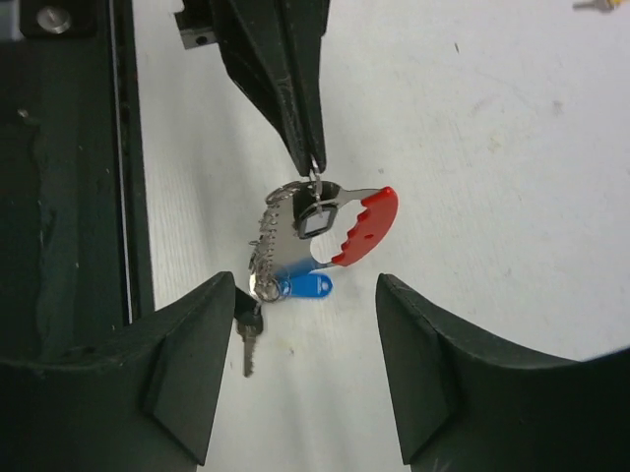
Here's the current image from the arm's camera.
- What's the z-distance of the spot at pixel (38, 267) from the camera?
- Roughly 12.7 in.
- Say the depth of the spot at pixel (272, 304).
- Roughly 13.1 in.
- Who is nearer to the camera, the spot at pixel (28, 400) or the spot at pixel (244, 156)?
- The spot at pixel (28, 400).
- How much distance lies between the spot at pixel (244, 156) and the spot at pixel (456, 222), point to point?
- Roughly 8.4 in.
